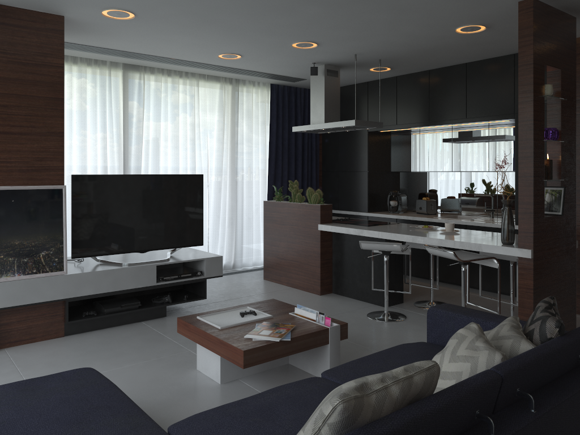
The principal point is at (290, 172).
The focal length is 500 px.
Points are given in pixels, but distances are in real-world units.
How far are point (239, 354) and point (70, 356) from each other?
61.1 inches

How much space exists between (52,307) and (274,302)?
1.76 metres

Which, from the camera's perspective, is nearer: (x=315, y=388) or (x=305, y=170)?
(x=315, y=388)

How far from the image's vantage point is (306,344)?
2990 millimetres

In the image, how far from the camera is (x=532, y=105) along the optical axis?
356 centimetres

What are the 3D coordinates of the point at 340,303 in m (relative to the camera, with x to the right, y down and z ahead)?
(0.50, 1.30, 5.00)

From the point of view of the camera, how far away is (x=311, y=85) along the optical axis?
5.92 m

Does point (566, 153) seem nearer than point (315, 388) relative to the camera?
No

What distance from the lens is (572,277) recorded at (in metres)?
3.96

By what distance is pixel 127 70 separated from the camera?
5803 millimetres

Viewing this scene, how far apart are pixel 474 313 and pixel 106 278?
2868 mm

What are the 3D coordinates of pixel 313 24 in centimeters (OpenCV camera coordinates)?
(20, -125, 419)

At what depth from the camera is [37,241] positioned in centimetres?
383

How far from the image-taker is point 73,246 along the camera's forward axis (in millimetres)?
4164

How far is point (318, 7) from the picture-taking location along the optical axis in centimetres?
376

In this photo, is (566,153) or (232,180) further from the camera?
(232,180)

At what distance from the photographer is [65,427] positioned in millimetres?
1907

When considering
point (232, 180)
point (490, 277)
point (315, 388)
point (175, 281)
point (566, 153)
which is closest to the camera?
point (315, 388)

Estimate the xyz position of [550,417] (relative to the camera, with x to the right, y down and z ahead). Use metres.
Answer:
(0.95, 0.89, 1.83)

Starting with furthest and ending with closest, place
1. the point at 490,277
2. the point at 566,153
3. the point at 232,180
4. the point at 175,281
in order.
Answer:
the point at 232,180 > the point at 490,277 > the point at 175,281 > the point at 566,153

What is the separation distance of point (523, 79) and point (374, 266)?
2253 mm

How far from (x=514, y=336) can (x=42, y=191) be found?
340 centimetres

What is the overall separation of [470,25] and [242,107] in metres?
3.37
